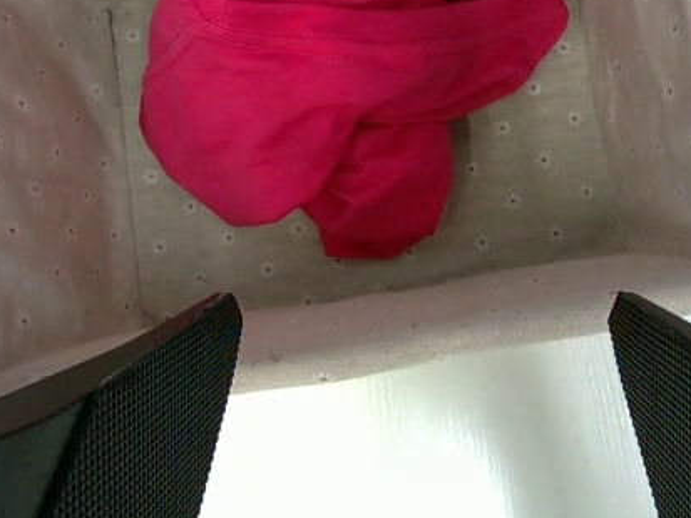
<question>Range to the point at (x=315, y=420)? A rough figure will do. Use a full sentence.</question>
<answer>The camera is separated from the point at (x=315, y=420) by 45 centimeters.</answer>
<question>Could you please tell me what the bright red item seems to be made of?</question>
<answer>Woven fabric</answer>
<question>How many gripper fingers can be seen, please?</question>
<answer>Two gripper fingers can be seen.</answer>
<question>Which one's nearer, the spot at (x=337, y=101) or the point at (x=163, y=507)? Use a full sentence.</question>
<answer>In this photo, of the spot at (x=337, y=101) and the point at (x=163, y=507), the one closer to the camera is the point at (x=163, y=507).</answer>
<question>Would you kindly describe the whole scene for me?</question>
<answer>A crumpled, bright reddish-pink cloth item lies inside a container lined with pale fabric that has a small white flower pattern. Below the container's edge is a bright white surface, and two dark, textured gripper fingers reach in from the lower corners.</answer>
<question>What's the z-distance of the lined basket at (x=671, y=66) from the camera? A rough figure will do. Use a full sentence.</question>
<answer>The camera sees the lined basket at (x=671, y=66) at a depth of 27 centimeters.</answer>
